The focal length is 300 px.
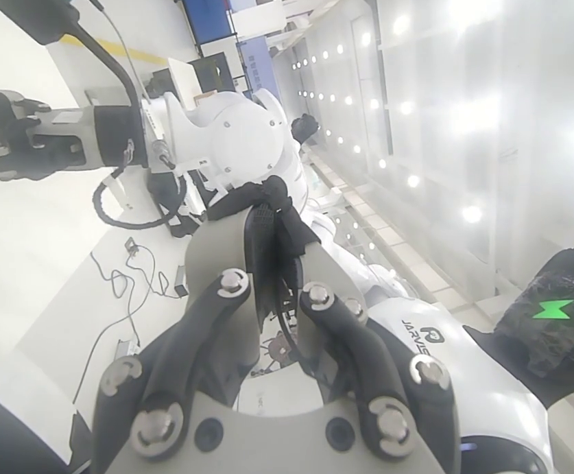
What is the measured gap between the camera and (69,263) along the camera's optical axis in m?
0.540

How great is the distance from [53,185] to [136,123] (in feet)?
1.325

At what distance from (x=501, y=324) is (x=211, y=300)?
0.653 meters

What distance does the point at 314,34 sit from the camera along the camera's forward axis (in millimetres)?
6692

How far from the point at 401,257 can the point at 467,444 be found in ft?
19.789

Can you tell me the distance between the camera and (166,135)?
27.2cm

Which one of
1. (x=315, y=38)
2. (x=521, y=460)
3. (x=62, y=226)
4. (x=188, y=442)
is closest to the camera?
(x=188, y=442)

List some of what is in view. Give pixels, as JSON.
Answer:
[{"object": "black wad", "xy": [272, 198]}]

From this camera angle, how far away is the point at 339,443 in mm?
64

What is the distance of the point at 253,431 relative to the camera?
6.6 centimetres

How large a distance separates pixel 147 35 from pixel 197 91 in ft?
5.627

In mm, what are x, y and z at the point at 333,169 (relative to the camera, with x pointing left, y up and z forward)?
(-1169, 1741, 7622)

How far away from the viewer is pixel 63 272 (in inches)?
20.50

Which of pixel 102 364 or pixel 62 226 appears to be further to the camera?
pixel 102 364

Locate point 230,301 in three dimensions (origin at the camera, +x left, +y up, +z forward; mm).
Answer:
(17, -19, 92)

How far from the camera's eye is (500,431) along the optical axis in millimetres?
427

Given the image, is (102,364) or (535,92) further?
(535,92)

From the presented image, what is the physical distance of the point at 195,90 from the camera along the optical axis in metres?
2.383
